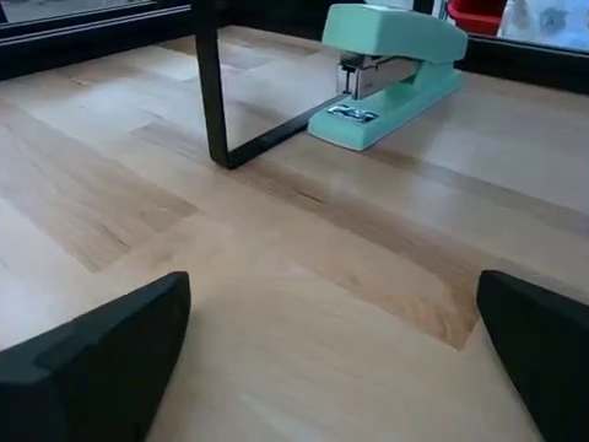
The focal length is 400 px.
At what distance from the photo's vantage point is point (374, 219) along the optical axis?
5.90 inches

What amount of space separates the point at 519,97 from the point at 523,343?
220mm

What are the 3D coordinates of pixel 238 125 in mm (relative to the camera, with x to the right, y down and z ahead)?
(-30, -51, 215)

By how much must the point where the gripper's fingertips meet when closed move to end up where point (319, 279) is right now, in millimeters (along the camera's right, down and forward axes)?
(-5, 0, 16)

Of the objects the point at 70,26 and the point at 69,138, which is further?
the point at 70,26

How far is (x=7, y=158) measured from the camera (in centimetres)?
18.5

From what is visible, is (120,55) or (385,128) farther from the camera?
(120,55)

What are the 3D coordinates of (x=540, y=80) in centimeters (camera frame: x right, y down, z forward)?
(17.2, -9.8, 27.1)

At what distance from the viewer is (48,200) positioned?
0.158 metres

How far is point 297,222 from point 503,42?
237mm

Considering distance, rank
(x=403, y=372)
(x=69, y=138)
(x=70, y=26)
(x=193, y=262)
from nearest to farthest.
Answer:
(x=403, y=372) → (x=193, y=262) → (x=69, y=138) → (x=70, y=26)

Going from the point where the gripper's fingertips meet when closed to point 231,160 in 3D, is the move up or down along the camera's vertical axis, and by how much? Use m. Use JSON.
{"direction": "up", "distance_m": 0.046}

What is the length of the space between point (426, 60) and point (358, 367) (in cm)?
18.5

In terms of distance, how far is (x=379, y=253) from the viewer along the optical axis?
134 millimetres

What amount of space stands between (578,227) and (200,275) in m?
0.139

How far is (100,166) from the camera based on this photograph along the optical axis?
0.588 feet

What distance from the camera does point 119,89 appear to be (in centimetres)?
25.8

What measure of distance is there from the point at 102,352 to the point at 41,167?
144mm

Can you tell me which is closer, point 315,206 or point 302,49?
point 315,206

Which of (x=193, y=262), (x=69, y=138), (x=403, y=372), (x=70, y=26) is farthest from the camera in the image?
(x=70, y=26)

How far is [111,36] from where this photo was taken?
32.5 centimetres

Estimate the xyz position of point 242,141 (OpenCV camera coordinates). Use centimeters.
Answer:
(-2.6, -4.0, 19.9)

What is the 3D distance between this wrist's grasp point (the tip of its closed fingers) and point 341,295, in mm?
12

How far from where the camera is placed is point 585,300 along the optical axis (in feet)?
0.385

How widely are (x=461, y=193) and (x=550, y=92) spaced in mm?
161

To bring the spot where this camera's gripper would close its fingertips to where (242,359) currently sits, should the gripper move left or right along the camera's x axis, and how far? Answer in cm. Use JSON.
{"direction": "left", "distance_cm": 2.6}

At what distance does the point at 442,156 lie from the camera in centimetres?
18.9
